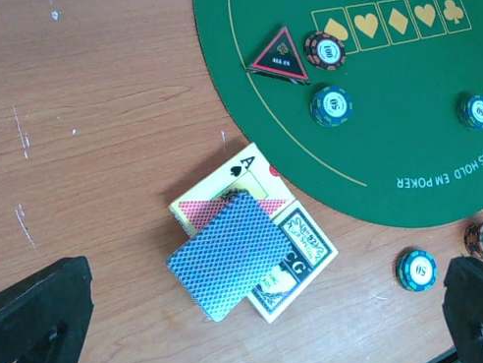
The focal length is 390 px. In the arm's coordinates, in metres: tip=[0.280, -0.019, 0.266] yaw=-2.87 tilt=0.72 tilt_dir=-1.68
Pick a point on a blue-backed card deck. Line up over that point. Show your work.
Blue-backed card deck: pixel (237, 249)
Spot straight below the gripper: (179, 247)
Error right in the image ~ 0.046 m
Error up in the image ~ -0.001 m
Image right, in the arm's axes = (cos(yaw), sin(yaw)) = (cos(-2.87), sin(-2.87)) = (-0.963, -0.268)
Image up, in the arm's axes = (-sin(yaw), cos(yaw)) = (0.268, -0.963)
Move = error right * image right + error up * image up = 0.046 * (-0.963, -0.268) + (-0.001) * (0.268, -0.963) = (-0.045, -0.011) m
Target = tip + move = (0.280, -0.019) + (-0.045, -0.011) = (0.235, -0.030) m
Length of the move = sqrt((-0.045)**2 + (-0.011)**2) = 0.046 m
Lined up to begin with (within 0.02 m)? 0.046 >= 0.02, so no
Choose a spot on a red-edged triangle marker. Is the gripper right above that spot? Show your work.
Red-edged triangle marker: pixel (279, 61)
Spot straight below the gripper: (179, 247)
Error right in the image ~ 0.091 m
Error up in the image ~ 0.179 m
Image right, in the arm's axes = (cos(yaw), sin(yaw)) = (cos(-2.87), sin(-2.87)) = (-0.963, -0.268)
Image up, in the arm's axes = (-sin(yaw), cos(yaw)) = (0.268, -0.963)
Move = error right * image right + error up * image up = 0.091 * (-0.963, -0.268) + 0.179 * (0.268, -0.963) = (-0.040, -0.197) m
Target = tip + move = (0.280, -0.019) + (-0.040, -0.197) = (0.240, -0.216) m
Length of the move = sqrt((-0.040)**2 + (-0.197)**2) = 0.201 m
Lined up (within 0.02 m)? 0.201 >= 0.02, so no
